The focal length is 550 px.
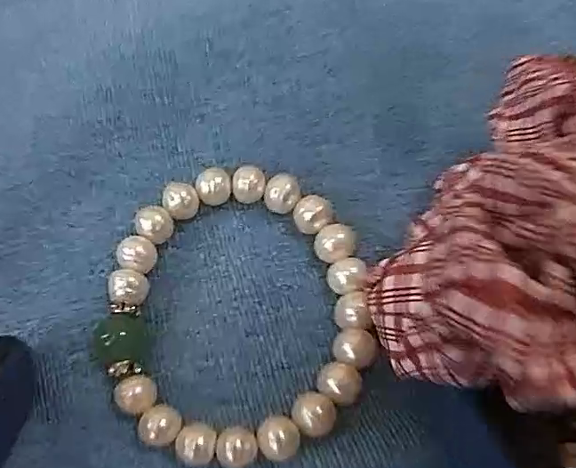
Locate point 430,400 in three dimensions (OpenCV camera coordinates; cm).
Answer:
(3.3, 3.8, 11.6)

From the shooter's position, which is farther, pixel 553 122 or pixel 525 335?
pixel 553 122

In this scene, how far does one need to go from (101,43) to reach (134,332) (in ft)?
0.293

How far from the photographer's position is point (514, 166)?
0.094 meters

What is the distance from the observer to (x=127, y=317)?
0.118 metres

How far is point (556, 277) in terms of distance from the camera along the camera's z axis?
0.086m

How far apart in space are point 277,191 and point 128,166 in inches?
1.53

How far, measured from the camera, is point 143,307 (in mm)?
122

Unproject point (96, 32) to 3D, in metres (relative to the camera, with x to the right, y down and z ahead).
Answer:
(-0.058, -0.062, 0.152)

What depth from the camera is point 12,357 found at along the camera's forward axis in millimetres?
95

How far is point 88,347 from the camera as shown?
0.381 ft

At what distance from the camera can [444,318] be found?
9.1cm

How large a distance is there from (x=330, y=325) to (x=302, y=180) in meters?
0.038

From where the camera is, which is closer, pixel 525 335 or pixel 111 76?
pixel 525 335

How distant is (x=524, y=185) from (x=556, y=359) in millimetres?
31

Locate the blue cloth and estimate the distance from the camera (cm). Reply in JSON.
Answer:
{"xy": [233, 1], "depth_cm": 16.1}

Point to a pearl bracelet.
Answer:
(132,255)

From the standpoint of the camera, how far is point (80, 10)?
0.515 feet

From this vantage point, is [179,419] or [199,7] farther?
[199,7]
